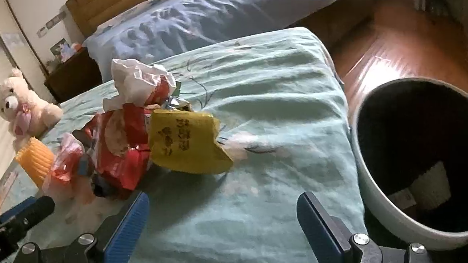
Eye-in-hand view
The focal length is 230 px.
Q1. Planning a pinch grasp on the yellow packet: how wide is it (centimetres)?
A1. ~5.5 centimetres

